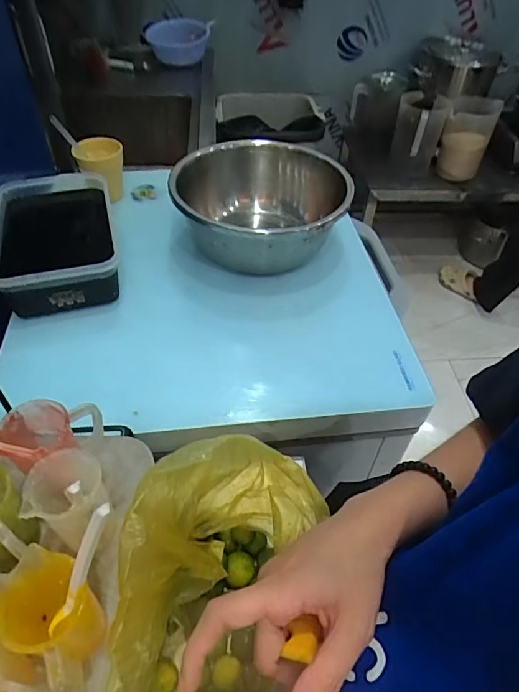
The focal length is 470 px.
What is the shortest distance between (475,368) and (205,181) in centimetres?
118.7

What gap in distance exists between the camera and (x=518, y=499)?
23.8 centimetres

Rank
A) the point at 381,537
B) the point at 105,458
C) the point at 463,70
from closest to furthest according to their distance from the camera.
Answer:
the point at 381,537
the point at 105,458
the point at 463,70

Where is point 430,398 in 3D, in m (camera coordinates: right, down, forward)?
(0.207, 0.064, 0.567)

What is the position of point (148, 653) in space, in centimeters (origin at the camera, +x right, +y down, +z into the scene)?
(-7.1, 19.7, 29.9)

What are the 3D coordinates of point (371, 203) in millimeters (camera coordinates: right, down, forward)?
(409, -523, 1708)

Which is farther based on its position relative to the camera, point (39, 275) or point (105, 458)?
point (39, 275)

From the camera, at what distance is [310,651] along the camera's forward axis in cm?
26.5

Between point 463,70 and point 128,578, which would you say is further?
point 463,70

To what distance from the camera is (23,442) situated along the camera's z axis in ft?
1.228

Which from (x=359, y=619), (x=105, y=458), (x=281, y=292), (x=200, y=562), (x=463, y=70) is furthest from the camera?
(x=463, y=70)

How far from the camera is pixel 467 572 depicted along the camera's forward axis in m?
0.247

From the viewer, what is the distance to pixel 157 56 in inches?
62.17

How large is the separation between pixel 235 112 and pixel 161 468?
1626mm

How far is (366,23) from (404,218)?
75.5 centimetres

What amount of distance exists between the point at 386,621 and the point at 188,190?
0.618 metres

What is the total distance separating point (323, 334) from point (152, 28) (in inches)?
62.20

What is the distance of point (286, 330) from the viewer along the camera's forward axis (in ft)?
2.077

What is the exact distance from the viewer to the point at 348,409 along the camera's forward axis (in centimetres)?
55.3

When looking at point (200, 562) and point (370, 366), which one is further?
point (370, 366)

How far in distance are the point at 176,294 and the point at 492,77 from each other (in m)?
1.564

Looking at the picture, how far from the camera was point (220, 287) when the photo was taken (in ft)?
2.210

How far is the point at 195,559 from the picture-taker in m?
0.373
